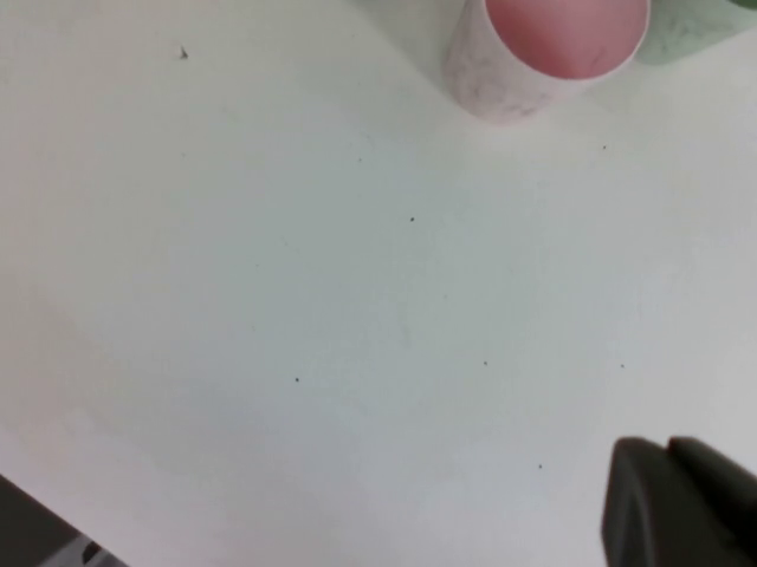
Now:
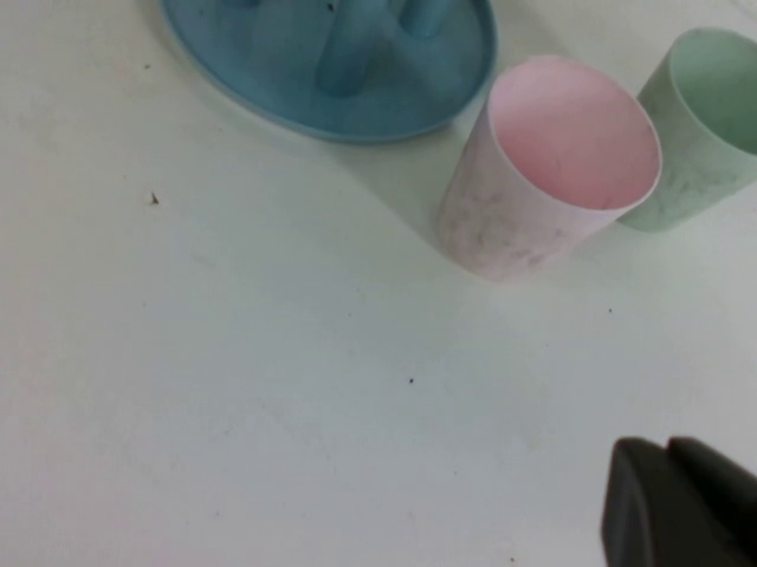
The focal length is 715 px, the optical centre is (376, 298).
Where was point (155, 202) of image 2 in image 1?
[184, 56]
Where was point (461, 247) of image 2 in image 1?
[463, 95]
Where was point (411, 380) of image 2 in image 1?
[411, 219]
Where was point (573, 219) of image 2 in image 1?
[553, 86]
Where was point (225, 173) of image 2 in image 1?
[245, 22]
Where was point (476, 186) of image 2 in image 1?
[470, 47]
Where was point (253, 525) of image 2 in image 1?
[280, 335]
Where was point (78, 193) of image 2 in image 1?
[117, 50]
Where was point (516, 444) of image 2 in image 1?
[499, 272]
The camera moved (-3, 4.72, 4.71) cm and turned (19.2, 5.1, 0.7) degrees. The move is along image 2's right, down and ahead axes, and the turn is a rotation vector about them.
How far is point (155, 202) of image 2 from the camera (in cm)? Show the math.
Same point in image 1: (184, 56)
Lens distortion: small
With the camera's turn undone = (184, 56) rotated by (-19.2, -5.1, -0.7) degrees = (124, 304)
Parallax in y = 304 - 202 = 102 px
Pixels from centre = 304 - 298 = 6 px
Depth = (focal length · move down - pixels from centre · move ahead) / parallax = (715 · 4.72 - 6 · 4.71) / 102 = (3374.8 - 28.26) / 102 = 3346.54 / 102 = 32.8 cm
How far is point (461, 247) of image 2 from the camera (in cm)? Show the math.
Same point in image 1: (463, 95)
Lens distortion: small
With the camera's turn undone = (463, 95) rotated by (-19.2, -5.1, -0.7) degrees = (395, 340)
Parallax in y = 340 - 247 = 93 px
Pixels from centre = 340 - 298 = 42 px
Depth = (focal length · move down - pixels from centre · move ahead) / parallax = (715 · 4.72 - 42 · 4.71) / 93 = (3374.8 - 197.82) / 93 = 3176.98 / 93 = 34.2 cm
